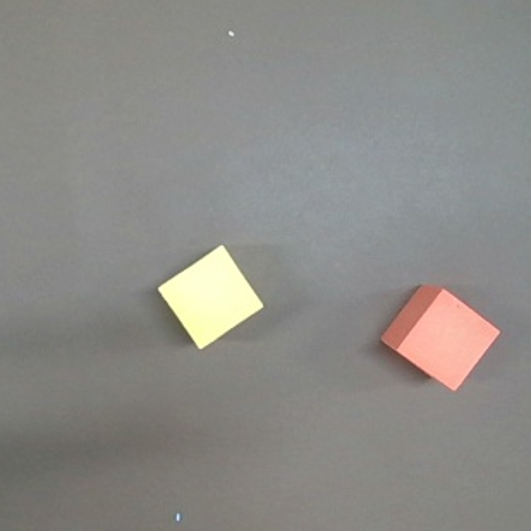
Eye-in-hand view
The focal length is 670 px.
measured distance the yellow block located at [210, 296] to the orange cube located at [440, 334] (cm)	19
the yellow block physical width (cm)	6
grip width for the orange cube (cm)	7
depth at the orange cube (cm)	54
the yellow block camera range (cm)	53
